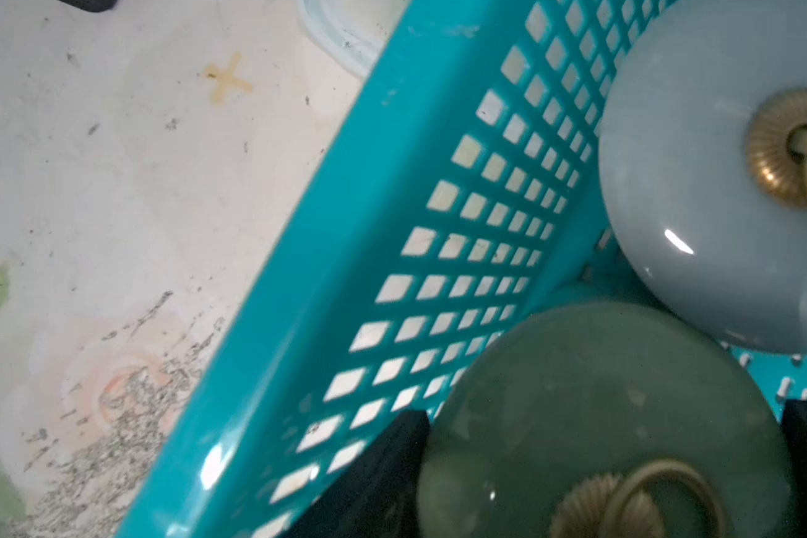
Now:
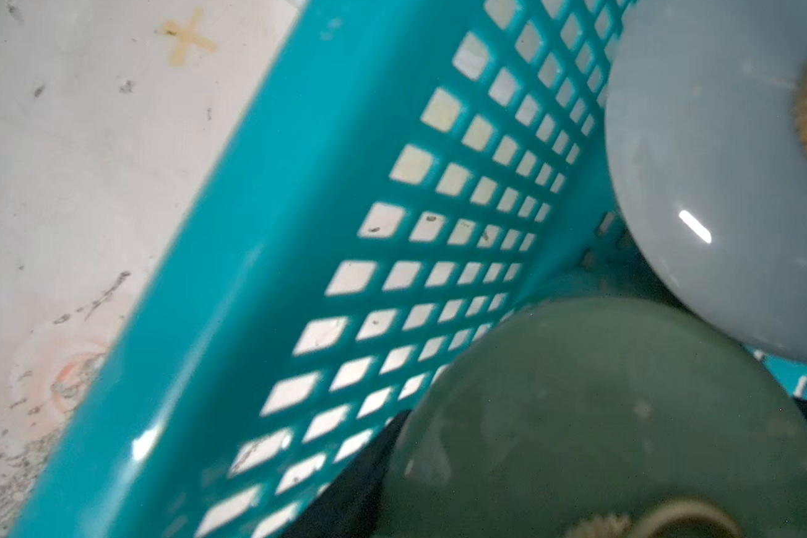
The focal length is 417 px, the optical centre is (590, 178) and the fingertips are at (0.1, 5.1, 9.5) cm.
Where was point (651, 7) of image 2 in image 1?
[638, 65]
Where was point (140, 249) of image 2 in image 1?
[182, 271]
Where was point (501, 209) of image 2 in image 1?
[512, 229]
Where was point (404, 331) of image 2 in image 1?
[431, 336]
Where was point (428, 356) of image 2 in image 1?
[449, 359]
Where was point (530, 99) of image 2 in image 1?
[536, 136]
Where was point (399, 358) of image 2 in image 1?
[426, 359]
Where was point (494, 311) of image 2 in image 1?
[504, 320]
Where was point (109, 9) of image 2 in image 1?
[156, 55]
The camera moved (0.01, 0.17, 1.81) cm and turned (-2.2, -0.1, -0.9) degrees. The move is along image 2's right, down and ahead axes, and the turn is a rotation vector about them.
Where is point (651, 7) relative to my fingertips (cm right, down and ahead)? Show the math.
Match in image 1: (638, 65)
Lens distortion: small
With the camera's turn undone = (638, 65) rotated by (2.2, 0.1, 0.9) degrees = (641, 48)
Parallax in y = 48 - 7 = 41 px
Pixels from centre = 48 - 178 = -130 px
Depth = (focal length · move down - pixels from centre · move ahead) / parallax = (417 · 0.17 - (-130) · 1.81) / 41 = (70.89 - (-235.3)) / 41 = 306.19 / 41 = 7.5 cm
Right of the camera ≈ 1.1 cm
Down from the camera ≈ -2.9 cm
Offset = (right, down, depth) - fingertips = (1.1, -2.9, 7.5) - (0.1, 5.1, 9.5) = (1.0, -8.0, -2.0) cm
Between the fingers? no
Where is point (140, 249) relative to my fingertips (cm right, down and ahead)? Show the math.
Match in image 1: (182, 271)
Lens distortion: small
With the camera's turn undone = (182, 271) rotated by (2.2, 0.1, 0.9) degrees = (185, 248)
Parallax in x = 185 - 140 = 45 px
Pixels from centre = 185 - 590 = -405 px
Depth = (focal length · move right - pixels from centre · move ahead) / parallax = (417 · 0.01 - (-405) · 1.81) / 45 = (4.17 - (-733.05)) / 45 = 737.22 / 45 = 16.4 cm
Right of the camera ≈ -17.8 cm
Down from the camera ≈ 2.6 cm
Offset = (right, down, depth) - fingertips = (-17.8, 2.6, 16.4) - (0.1, 5.1, 9.5) = (-17.9, -2.5, 6.9) cm
Between the fingers? no
